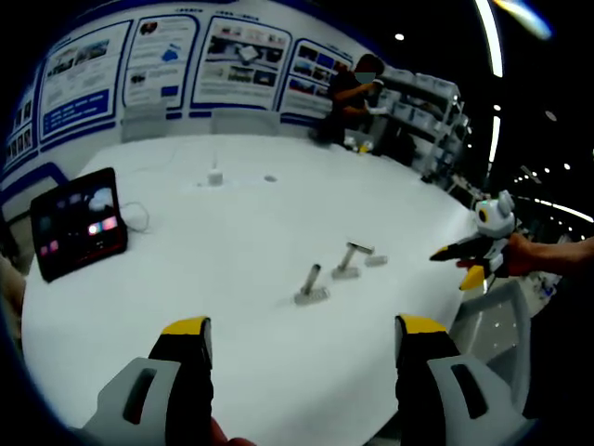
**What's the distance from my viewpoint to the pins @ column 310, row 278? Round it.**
Around 10 inches.

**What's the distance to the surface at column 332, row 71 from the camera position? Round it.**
Around 79 inches.

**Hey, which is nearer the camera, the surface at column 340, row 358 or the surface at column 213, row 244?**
The surface at column 340, row 358.

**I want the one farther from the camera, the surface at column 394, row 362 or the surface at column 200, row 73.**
The surface at column 200, row 73.

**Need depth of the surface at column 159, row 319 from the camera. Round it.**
Around 7 inches.

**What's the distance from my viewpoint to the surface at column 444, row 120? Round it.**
Around 60 inches.

